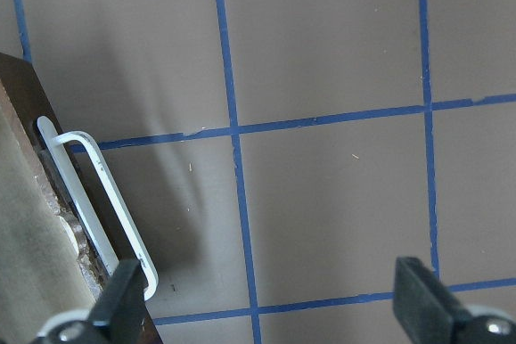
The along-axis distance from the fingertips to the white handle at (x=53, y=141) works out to 19.8 cm.
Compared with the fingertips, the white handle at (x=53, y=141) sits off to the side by 17.2 cm to the left.
